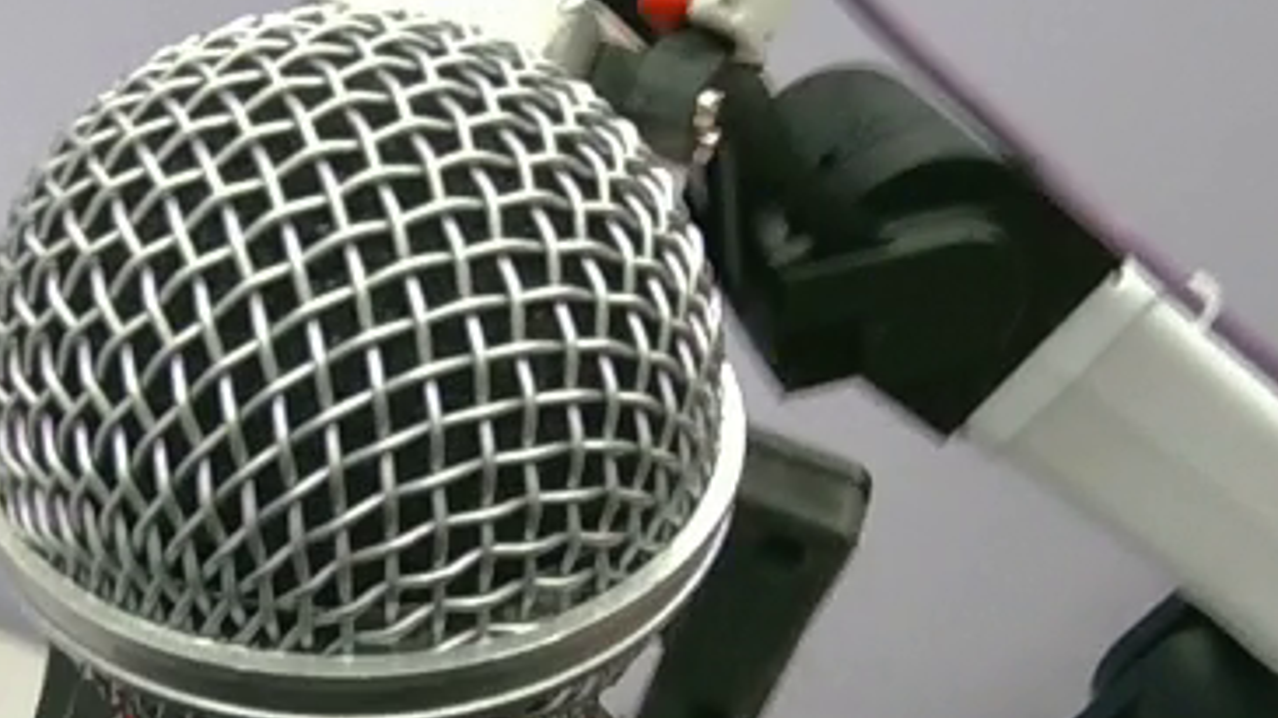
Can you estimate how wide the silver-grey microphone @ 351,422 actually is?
Around 4.7 cm, I'd say.

